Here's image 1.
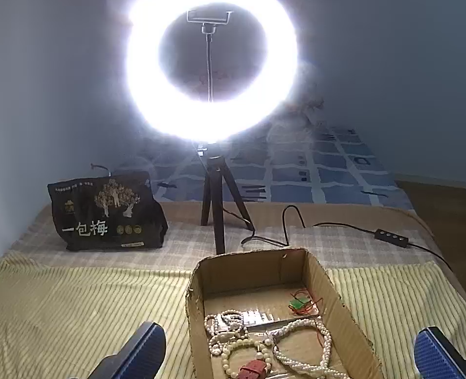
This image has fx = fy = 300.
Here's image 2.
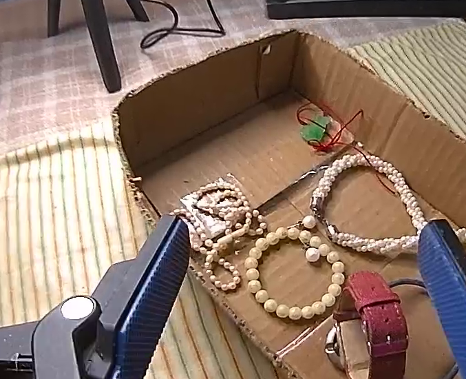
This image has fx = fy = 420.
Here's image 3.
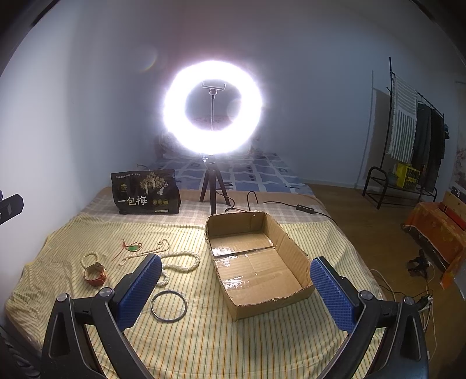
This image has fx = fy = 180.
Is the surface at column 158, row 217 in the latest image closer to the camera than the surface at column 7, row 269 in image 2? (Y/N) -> N
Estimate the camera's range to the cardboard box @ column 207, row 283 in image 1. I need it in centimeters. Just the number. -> 42.0
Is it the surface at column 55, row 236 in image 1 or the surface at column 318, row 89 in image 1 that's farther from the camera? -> surface at column 318, row 89 in image 1
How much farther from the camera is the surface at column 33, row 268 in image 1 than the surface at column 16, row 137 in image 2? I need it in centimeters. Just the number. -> 18.5
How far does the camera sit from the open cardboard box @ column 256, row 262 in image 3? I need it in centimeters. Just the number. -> 39.1
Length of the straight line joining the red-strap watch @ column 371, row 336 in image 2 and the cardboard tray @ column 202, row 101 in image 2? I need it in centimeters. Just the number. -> 19.9
